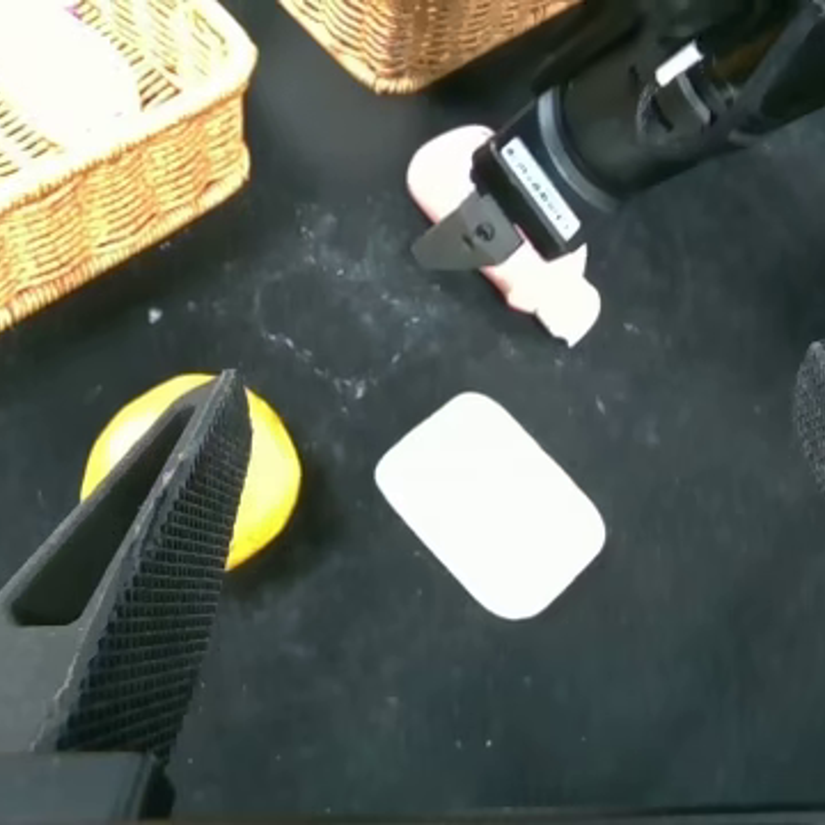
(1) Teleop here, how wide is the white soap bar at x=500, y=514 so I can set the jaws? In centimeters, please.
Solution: 6.2 centimeters
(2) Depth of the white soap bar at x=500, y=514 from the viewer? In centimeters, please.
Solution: 29.6 centimeters
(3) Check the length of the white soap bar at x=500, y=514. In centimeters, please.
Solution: 8.8 centimeters
